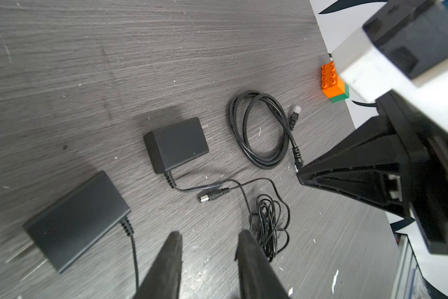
What lateral offset do the fingertips have to make up to be aligned with the small adapter near 176,142?
A: left: 1.0 in B: right: 1.0 in
Answer: A
What's the approach distance from the fingertips to the small adapter near 176,142?
A: 5.6 in B: 8.7 in C: 3.6 in D: 2.3 in
Answer: C
